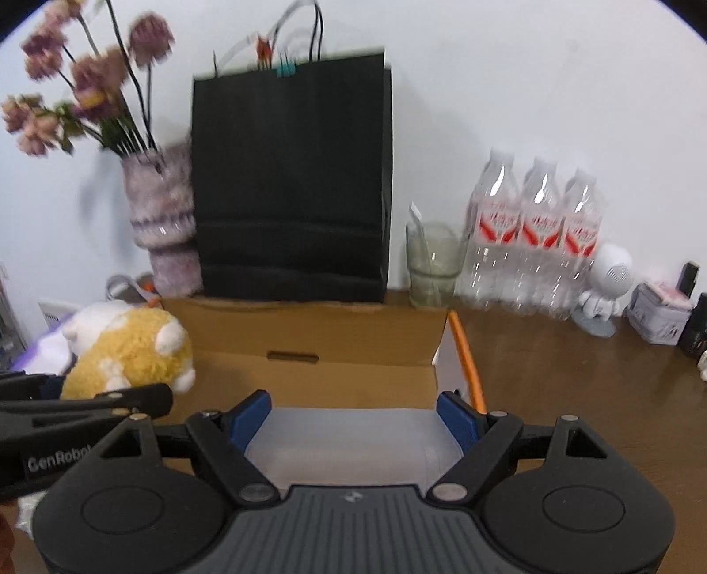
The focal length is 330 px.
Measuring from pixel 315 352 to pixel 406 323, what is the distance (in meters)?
0.103

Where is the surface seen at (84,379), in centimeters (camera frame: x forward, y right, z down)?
(13.0, -14.5, 3.2)

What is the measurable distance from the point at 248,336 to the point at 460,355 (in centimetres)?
22.2

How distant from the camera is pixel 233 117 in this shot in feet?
1.054

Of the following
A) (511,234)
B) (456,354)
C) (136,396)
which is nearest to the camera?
(136,396)

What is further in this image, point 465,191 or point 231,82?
point 465,191

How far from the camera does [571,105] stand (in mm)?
306

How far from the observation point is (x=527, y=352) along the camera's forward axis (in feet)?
1.217

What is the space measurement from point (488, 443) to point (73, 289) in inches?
42.28

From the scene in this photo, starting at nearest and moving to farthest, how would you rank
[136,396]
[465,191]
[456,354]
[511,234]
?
[136,396] < [456,354] < [511,234] < [465,191]

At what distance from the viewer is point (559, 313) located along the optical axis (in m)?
0.439

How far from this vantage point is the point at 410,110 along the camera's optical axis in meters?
0.371

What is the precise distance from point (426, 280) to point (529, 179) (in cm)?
20.4

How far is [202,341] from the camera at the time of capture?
361mm

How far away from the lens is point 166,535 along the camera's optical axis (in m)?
0.038

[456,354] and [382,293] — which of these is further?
[382,293]

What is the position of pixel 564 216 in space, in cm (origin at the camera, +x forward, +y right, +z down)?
(35.7, 27.9, -13.7)

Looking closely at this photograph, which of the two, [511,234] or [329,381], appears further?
[511,234]

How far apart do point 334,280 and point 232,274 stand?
0.475ft

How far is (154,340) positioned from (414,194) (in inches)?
15.20

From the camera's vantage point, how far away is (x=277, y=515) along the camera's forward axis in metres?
0.049

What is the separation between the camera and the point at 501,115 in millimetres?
346

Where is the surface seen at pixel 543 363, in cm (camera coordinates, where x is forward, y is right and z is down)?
(35.1, 23.0, 5.4)
